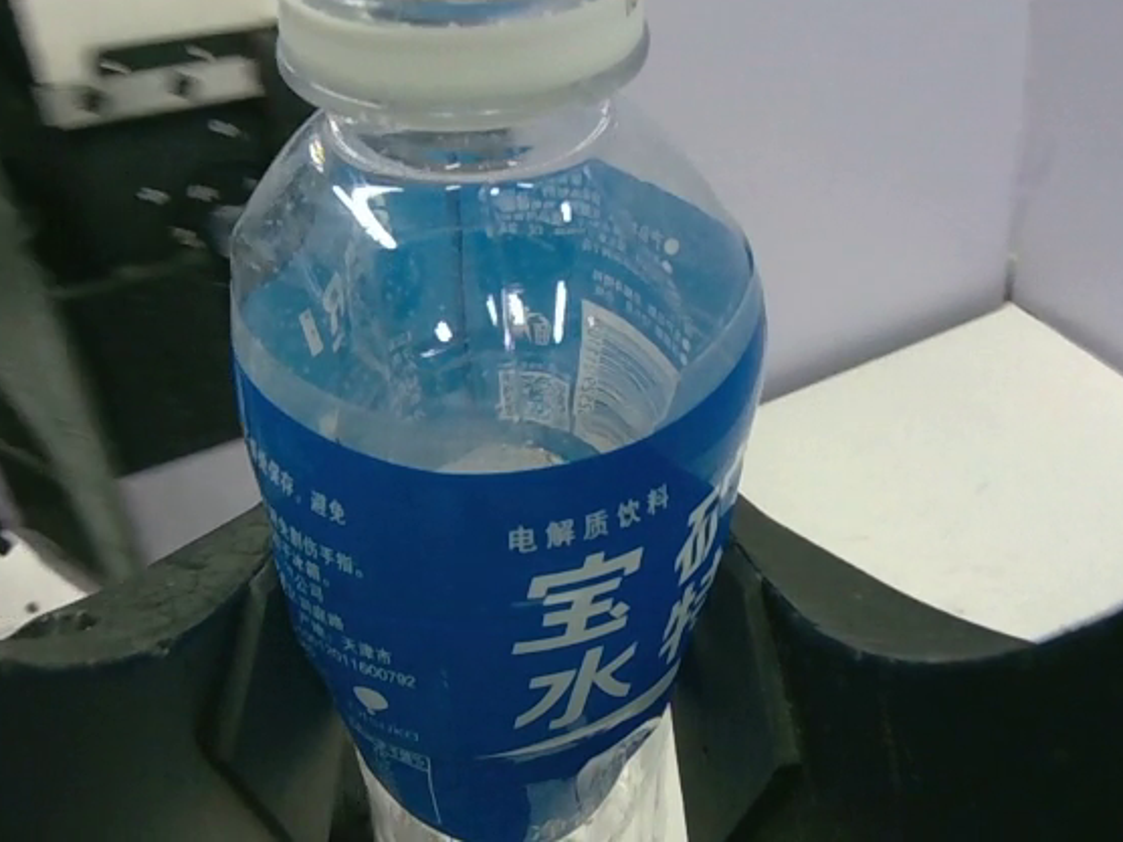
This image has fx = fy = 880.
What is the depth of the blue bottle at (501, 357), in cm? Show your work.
Physical span ≈ 5.1 cm
Edge pixels: (237, 357), (760, 357)
Span in the image = 760 - 237 = 523 px
Distance from the camera = focal length · physical span / span in the image = 880 · 5.1 / 523 = 8.6 cm
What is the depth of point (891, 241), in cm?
84.7
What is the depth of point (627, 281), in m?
0.08
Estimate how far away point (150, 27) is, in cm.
20.3
